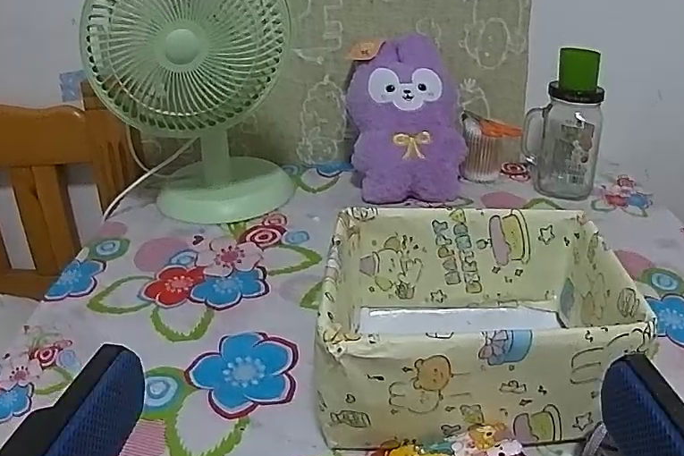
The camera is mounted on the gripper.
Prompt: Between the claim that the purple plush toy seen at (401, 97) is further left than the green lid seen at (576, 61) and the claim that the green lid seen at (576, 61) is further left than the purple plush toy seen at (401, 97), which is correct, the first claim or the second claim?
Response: the first claim

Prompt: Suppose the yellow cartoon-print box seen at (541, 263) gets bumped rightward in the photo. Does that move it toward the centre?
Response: no

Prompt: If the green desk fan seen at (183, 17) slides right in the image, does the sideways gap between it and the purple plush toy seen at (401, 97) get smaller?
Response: yes

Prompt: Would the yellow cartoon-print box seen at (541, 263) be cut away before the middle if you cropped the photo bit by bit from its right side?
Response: yes

